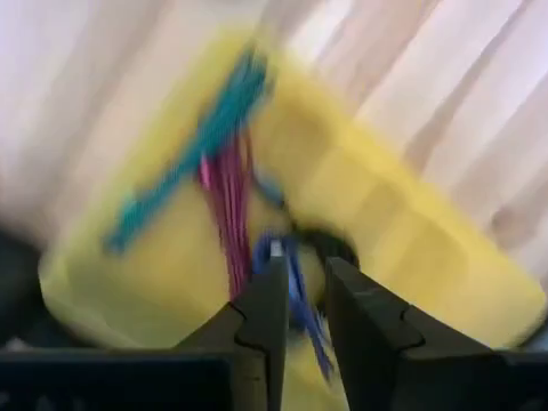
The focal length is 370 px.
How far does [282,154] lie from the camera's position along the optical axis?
0.258 metres

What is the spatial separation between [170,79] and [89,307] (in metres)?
0.171

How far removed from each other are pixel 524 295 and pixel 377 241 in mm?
144

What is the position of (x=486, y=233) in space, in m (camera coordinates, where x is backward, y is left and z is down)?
(-0.289, -0.168, 0.022)

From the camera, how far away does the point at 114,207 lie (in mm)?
260

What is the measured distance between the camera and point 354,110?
0.254 meters

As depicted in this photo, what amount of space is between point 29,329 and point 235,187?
0.183 metres

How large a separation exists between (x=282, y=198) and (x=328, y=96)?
0.076m

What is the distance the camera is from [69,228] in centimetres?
26.2

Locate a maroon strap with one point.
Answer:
(228,217)

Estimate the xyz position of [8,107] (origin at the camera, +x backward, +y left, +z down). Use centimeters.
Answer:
(-23.5, 17.0, -6.3)

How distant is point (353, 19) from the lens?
237 mm

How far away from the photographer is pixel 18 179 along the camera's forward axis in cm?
24.9

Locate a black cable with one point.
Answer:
[333, 243]

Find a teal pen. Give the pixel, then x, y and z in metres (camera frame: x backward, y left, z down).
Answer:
(191, 154), at (-0.244, 0.055, -0.034)

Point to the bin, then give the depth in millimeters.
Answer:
[419,246], 286 millimeters

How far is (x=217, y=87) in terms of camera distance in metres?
0.242

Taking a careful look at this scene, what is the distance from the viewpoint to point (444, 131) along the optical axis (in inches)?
10.35
